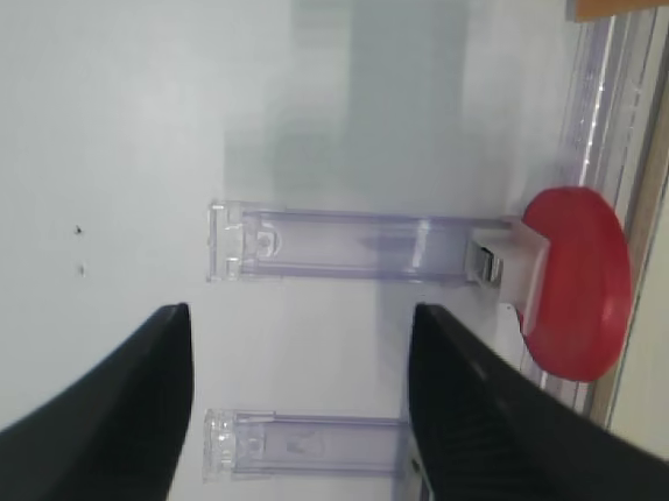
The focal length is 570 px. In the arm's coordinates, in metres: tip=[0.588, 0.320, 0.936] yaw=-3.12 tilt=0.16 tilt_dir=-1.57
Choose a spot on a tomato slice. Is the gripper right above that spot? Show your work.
Tomato slice: pixel (576, 284)
Spot straight below the gripper: (295, 184)
Gap right in the image ≈ 0.105 m
Gap up in the image ≈ -0.027 m
Image right, in the arm's axes = (cos(yaw), sin(yaw)) = (cos(-3.12), sin(-3.12)) = (-1.000, -0.022)
Image up, in the arm's axes = (-sin(yaw), cos(yaw)) = (0.022, -1.000)
Move = gap right × image right + gap up × image up = 0.105 × (-1.000, -0.022) + (-0.027) × (0.022, -1.000) = (-0.106, 0.025) m
Target = tip + move = (0.588, 0.320) + (-0.106, 0.025) = (0.482, 0.345) m
Distance to move = √((-0.106)² + 0.025²) = 0.109 m
Lined up (within 0.02 m)? 0.109 ≥ 0.02, so no
